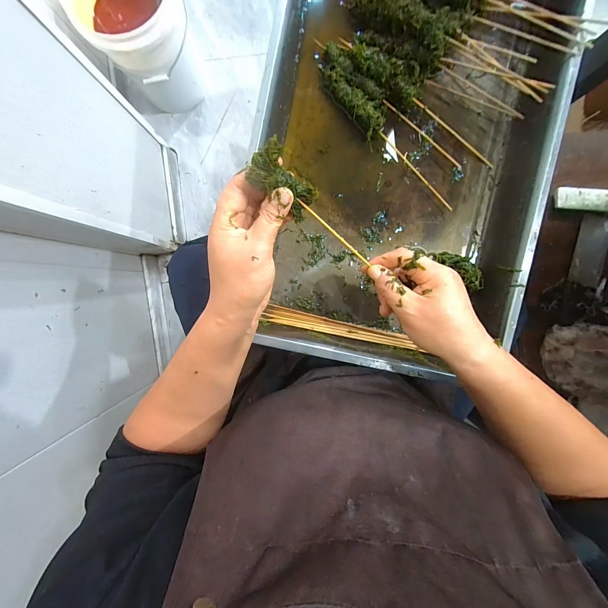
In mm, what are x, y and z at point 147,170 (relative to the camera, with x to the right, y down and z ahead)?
(-486, -415, 838)

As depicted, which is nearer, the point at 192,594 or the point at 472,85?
the point at 192,594

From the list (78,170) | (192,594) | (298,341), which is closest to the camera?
(192,594)

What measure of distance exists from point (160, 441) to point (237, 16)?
1425mm

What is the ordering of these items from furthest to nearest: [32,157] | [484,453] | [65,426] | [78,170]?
[65,426], [78,170], [32,157], [484,453]

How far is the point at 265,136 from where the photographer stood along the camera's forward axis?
0.358m

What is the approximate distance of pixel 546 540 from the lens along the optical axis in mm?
173

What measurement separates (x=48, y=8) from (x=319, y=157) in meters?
0.925

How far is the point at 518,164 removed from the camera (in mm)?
389

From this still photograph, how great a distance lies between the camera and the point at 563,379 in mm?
652

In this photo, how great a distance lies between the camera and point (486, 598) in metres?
0.143

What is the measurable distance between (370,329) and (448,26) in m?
0.423

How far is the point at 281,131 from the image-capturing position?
1.308 ft

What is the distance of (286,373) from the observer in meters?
0.394

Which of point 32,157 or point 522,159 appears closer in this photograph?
point 522,159

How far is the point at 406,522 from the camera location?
185mm

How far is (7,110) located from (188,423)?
0.573 metres

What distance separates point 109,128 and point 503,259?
888 millimetres

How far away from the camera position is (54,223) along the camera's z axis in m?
0.647

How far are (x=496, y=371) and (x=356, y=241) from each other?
0.253 m

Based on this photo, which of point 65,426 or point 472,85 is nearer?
point 472,85

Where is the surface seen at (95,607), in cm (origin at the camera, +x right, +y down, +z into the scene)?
(-11.6, 16.8, 15.0)

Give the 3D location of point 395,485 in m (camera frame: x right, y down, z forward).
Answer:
(0.074, 0.147, 0.219)
